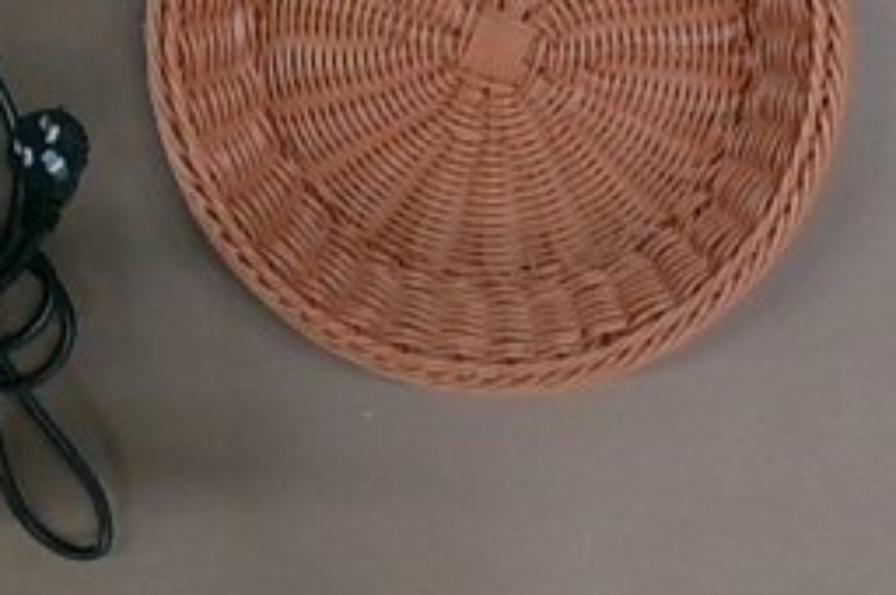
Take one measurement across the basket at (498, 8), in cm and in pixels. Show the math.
Actual size ≈ 29.1 cm
Opposite edges: (148, 36), (845, 36)
Size in the image = 845 - 148 = 697 px
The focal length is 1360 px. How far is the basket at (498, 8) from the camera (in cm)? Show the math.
Depth = focal length · actual size / size in the image = 1360 · 29.1 / 697 = 56.8 cm
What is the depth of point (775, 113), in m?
0.583
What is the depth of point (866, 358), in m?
0.641
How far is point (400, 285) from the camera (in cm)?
61.8
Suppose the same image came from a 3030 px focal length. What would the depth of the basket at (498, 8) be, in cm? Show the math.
Depth = focal length · actual size / size in the image = 3030 · 29.1 / 697 = 126.5 cm
